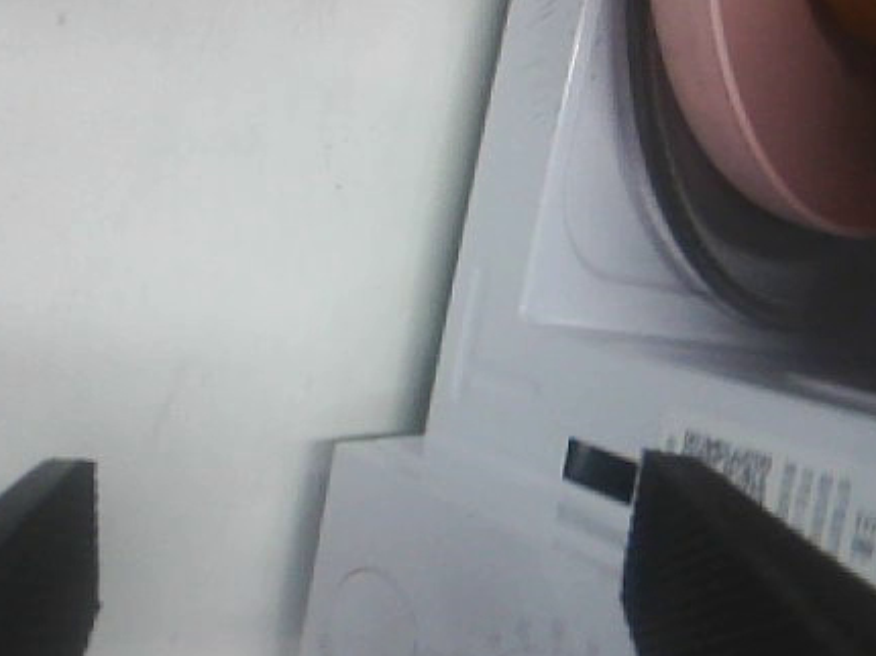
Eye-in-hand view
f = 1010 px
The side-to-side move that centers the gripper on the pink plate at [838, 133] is 16 centimetres right.
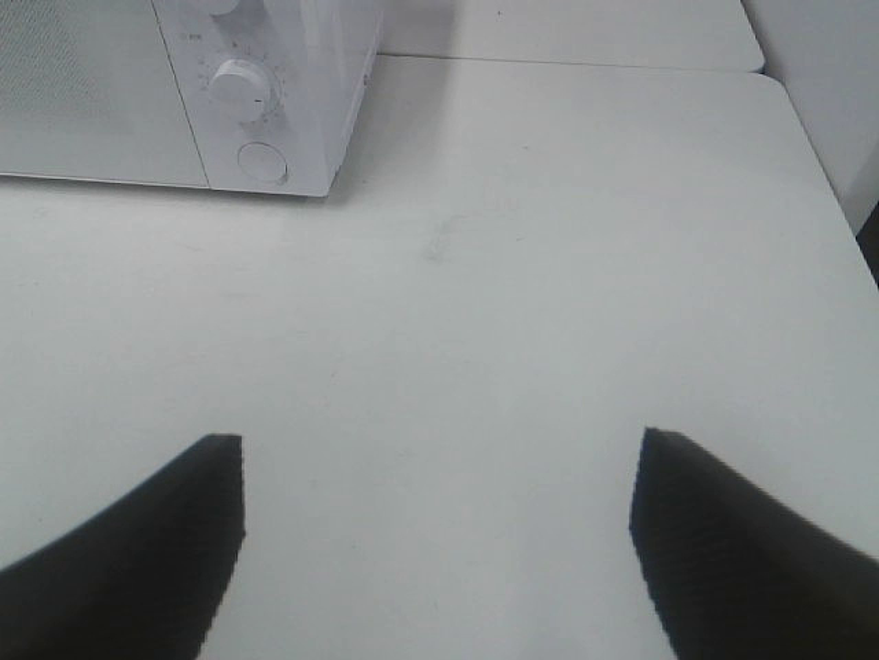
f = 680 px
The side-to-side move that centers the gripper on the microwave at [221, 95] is 13 centimetres left.
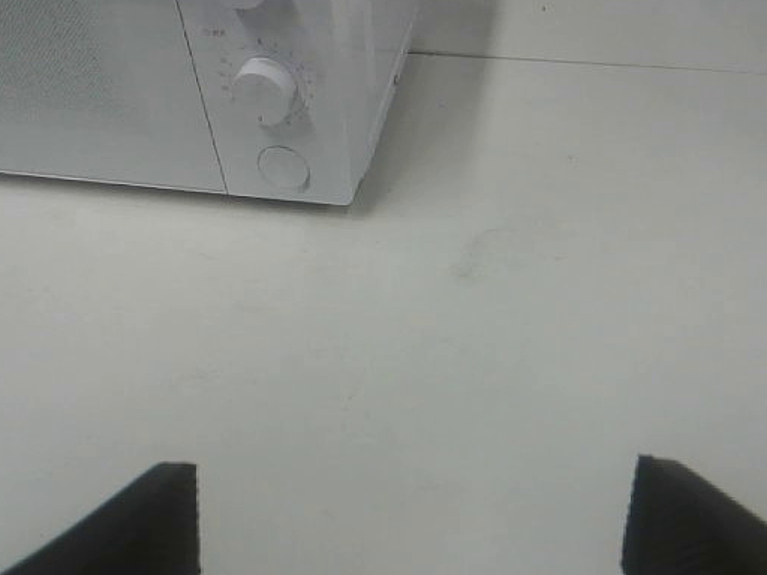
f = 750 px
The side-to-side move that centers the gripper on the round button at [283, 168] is 8 centimetres left.
